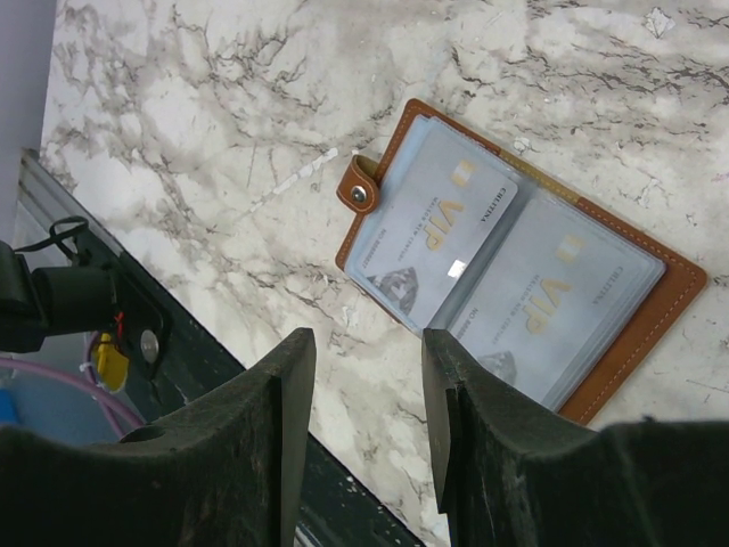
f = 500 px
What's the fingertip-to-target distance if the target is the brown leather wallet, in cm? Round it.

Approx. 12 centimetres

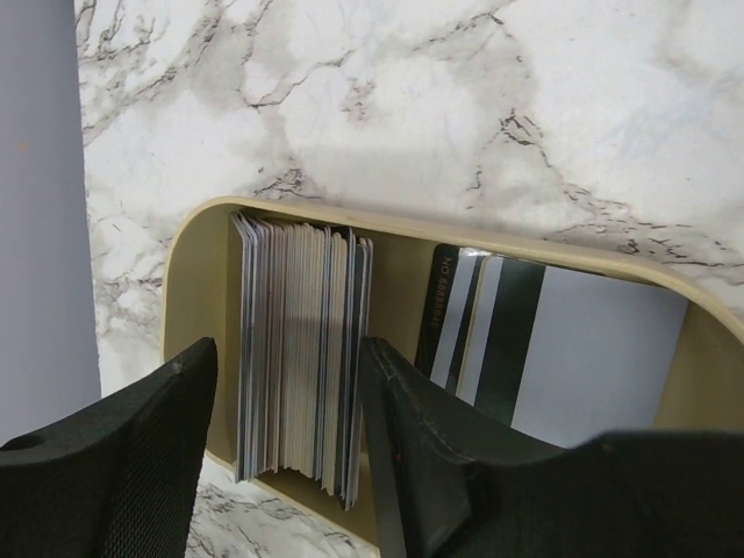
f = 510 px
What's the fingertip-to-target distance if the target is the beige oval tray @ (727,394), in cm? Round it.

Approx. 12 centimetres

